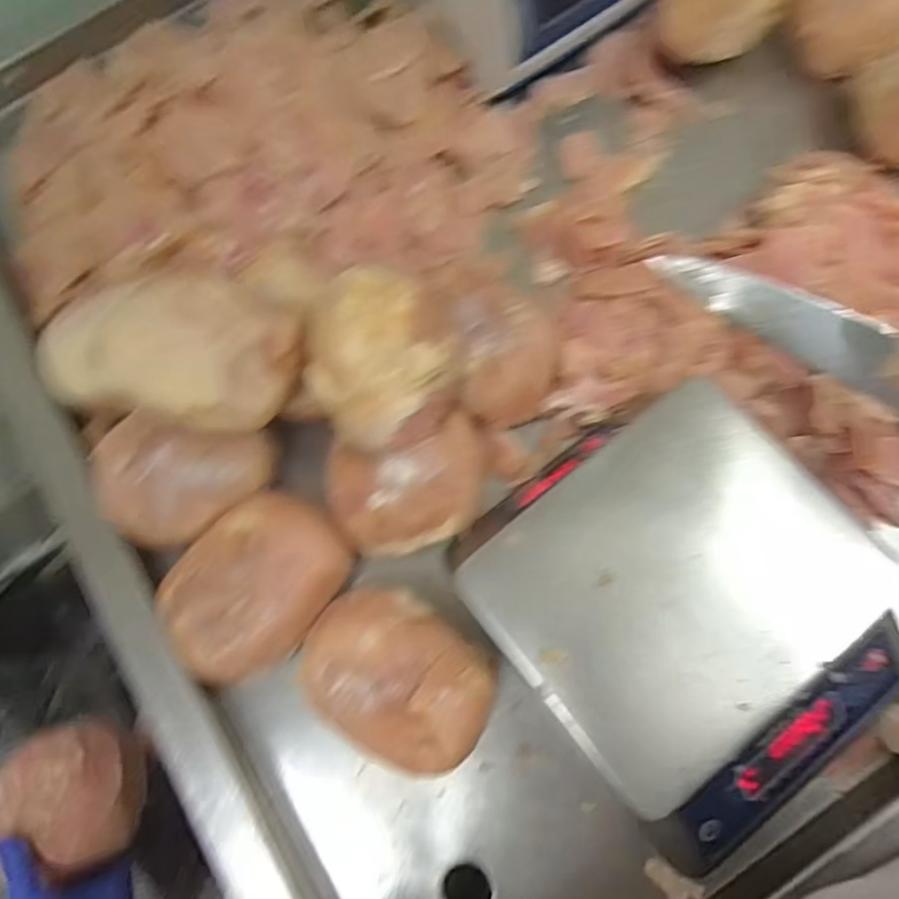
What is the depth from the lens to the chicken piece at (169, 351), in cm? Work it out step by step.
Edge pixels: (43, 330), (300, 372)
Physical size parallel to the image plane ~ 19.8 cm
Size in the image = sqrt((300 - 43)**2 + (372 - 330)**2) = 260 px
Focal length ~ 600 px
Distance = focal length * physical size / size in the image = 600 * 19.8 / 260 = 45.7 cm
